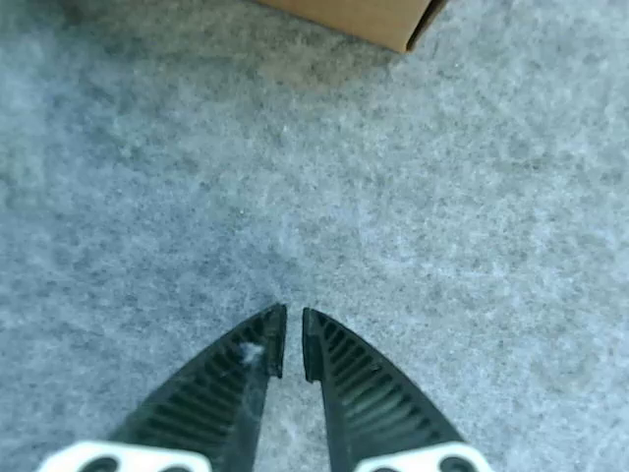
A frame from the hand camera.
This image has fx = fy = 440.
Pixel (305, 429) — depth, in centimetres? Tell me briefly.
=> The camera is separated from pixel (305, 429) by 12.9 centimetres.
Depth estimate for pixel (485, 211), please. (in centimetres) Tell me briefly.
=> The distance between the lens and pixel (485, 211) is 14.3 centimetres.
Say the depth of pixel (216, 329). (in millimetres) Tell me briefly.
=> From the lens, pixel (216, 329) is about 130 millimetres away.
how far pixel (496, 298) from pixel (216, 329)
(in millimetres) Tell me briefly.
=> Pixel (496, 298) and pixel (216, 329) are 87 millimetres apart.
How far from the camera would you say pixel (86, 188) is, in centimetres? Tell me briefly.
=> Pixel (86, 188) lies at roughly 13.0 centimetres from the camera.
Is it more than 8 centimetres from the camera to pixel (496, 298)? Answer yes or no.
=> yes
